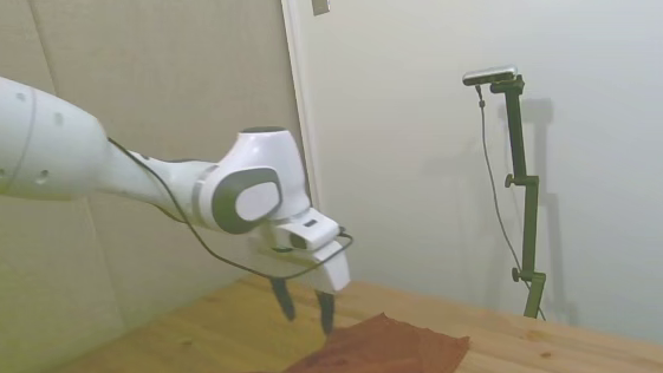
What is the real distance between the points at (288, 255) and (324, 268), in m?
0.083
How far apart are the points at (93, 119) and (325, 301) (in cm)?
42.4
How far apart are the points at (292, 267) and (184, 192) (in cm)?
20.7
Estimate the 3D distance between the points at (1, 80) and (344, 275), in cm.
47.4
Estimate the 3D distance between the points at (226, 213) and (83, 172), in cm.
18.0
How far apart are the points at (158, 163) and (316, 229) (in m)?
0.240
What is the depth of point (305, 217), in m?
0.707
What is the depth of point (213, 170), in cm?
62.4
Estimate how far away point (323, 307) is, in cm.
74.7
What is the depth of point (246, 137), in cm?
64.9
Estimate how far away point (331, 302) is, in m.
0.759
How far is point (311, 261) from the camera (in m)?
0.710
